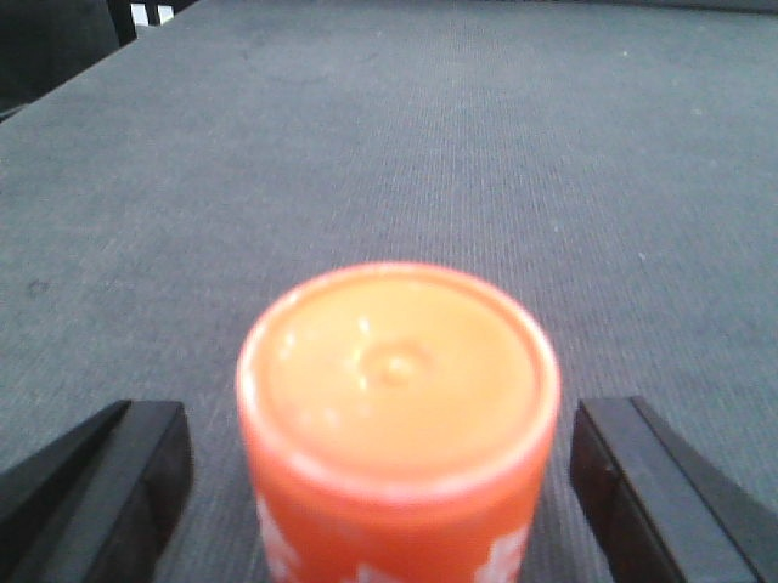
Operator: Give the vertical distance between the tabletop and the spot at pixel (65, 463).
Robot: 56 millimetres.
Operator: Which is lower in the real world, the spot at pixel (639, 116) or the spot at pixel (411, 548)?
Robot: The spot at pixel (639, 116).
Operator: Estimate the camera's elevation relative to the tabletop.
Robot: 132 millimetres.
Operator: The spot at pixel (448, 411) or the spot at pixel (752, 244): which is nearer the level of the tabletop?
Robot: The spot at pixel (752, 244).
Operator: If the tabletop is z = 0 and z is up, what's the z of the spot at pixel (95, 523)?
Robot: 57 millimetres.
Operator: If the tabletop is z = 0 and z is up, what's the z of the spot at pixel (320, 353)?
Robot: 65 millimetres.
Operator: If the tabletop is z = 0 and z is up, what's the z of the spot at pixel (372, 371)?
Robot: 66 millimetres.
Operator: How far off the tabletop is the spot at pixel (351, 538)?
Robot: 55 millimetres.
